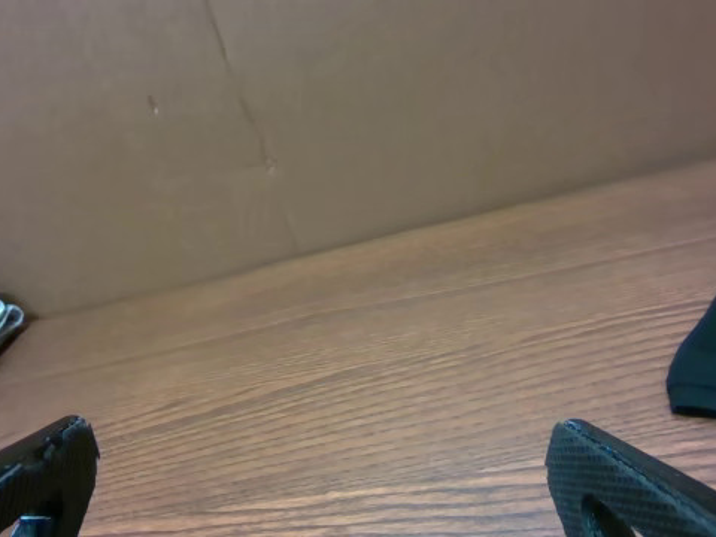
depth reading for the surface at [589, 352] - 14.3 inches
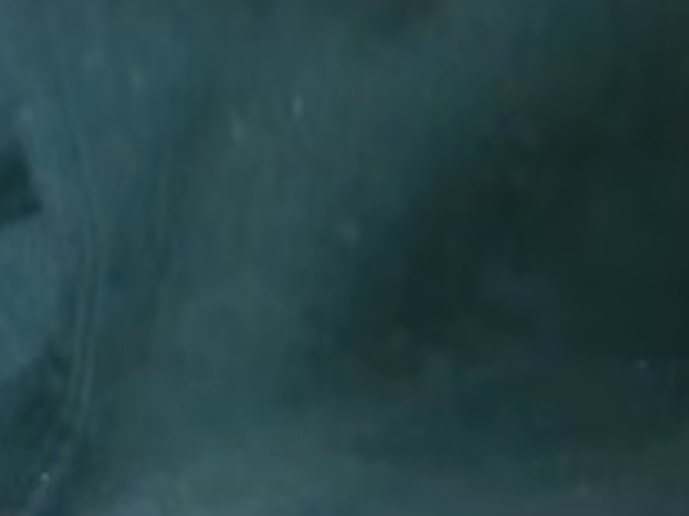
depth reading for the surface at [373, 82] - 8.6 inches
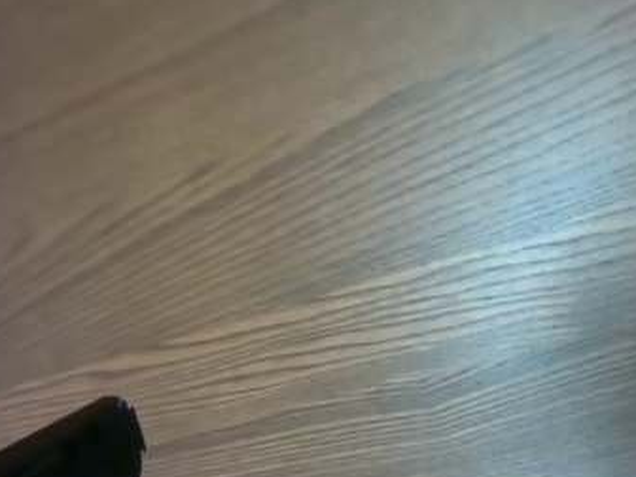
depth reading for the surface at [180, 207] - 19.5 inches
